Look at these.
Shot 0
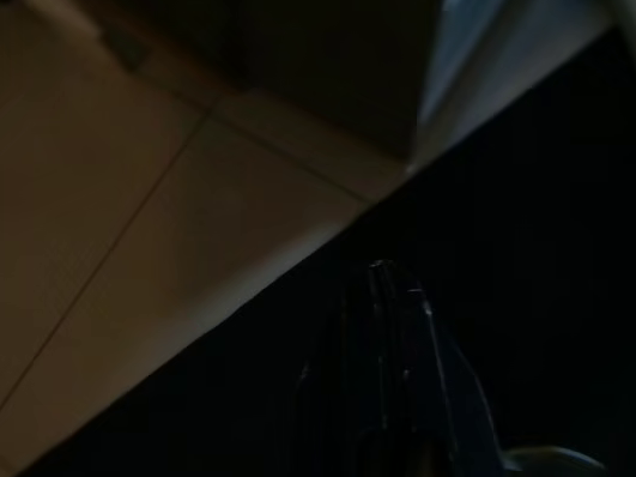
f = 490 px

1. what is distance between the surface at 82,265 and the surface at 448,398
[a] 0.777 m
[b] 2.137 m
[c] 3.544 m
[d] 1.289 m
a
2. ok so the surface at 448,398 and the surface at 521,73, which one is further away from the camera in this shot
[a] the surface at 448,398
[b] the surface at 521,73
b
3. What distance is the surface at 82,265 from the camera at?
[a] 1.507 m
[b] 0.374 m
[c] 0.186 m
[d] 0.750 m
d
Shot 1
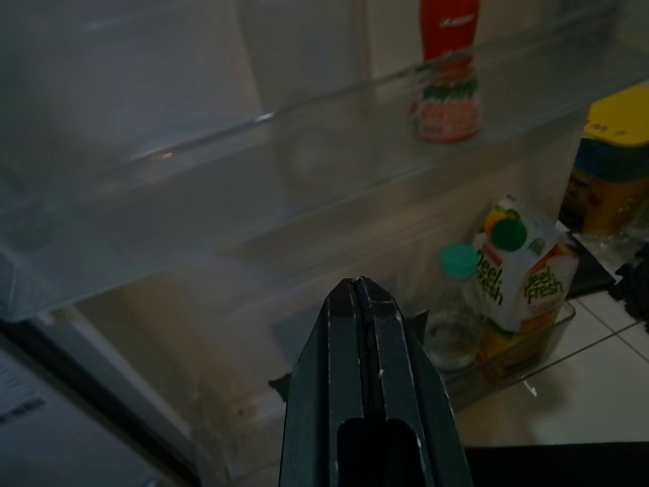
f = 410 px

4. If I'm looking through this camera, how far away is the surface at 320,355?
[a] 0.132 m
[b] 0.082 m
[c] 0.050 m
b
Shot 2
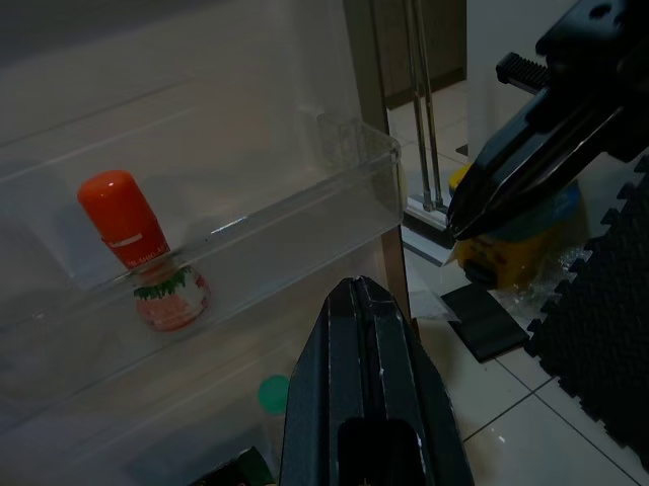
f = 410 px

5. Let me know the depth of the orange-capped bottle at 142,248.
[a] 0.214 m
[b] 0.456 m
a
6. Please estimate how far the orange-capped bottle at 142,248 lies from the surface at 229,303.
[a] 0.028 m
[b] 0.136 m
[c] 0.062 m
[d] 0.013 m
c
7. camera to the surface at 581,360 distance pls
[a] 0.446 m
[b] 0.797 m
b
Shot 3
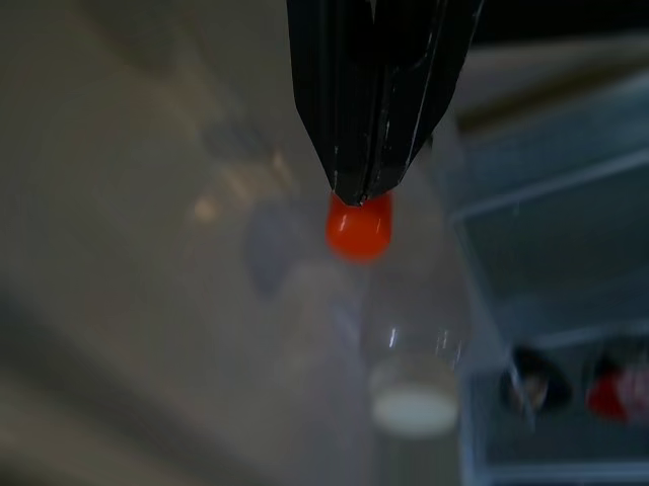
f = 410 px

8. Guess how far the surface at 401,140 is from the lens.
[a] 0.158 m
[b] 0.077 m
b
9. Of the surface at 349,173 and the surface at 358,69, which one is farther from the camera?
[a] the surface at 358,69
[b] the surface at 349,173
b
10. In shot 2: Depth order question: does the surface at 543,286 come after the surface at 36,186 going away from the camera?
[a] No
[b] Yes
b
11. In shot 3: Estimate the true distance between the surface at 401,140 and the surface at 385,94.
0.012 m
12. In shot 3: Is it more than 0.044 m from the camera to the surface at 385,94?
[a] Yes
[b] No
a
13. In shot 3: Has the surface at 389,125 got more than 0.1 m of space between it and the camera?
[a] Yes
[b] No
b
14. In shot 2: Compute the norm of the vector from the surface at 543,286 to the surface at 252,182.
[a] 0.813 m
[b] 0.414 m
a
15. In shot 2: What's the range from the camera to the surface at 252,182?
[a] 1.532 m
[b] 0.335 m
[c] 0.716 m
b
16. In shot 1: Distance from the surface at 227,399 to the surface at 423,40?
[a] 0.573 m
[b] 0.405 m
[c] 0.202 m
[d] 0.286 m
b
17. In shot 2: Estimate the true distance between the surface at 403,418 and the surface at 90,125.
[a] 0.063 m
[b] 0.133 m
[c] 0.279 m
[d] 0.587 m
c
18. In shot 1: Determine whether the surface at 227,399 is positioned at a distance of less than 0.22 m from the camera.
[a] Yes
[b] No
b
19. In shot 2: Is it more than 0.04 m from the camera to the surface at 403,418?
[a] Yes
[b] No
a
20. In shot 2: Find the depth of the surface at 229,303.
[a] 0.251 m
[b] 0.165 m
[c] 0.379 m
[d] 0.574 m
a
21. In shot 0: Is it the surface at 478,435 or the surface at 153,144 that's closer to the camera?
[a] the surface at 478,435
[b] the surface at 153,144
a
